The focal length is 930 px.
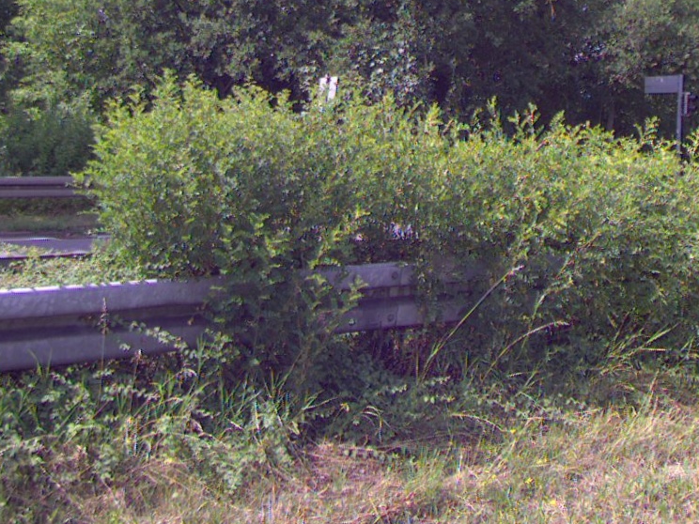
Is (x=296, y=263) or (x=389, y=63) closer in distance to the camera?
(x=296, y=263)

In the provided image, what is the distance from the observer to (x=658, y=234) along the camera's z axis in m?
5.07

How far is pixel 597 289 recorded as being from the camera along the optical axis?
486 centimetres

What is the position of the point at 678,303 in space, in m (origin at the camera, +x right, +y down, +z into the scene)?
(1.79, 0.21, 5.18)

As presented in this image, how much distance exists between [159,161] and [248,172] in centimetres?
42

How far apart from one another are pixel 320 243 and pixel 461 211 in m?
1.02

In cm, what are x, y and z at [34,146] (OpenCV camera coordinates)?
(-572, -201, 1644)

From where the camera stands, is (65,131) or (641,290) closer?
(641,290)

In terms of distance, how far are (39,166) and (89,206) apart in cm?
1328

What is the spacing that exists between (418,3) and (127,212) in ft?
61.5

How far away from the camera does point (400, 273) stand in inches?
174

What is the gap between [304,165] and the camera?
4.14 metres

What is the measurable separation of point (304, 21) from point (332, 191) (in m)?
18.8

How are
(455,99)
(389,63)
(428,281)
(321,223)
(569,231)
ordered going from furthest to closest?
(455,99), (389,63), (569,231), (428,281), (321,223)

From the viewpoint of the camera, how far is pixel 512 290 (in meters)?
4.64

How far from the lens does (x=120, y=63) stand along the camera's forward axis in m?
26.1

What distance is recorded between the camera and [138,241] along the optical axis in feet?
12.5

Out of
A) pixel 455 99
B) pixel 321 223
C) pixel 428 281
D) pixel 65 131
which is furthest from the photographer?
pixel 455 99

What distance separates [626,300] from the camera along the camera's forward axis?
4.94m

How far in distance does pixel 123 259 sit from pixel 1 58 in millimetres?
31600

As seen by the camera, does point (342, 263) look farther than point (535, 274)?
No

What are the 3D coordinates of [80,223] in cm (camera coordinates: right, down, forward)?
(-109, -15, 369)

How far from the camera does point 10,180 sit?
14308 millimetres
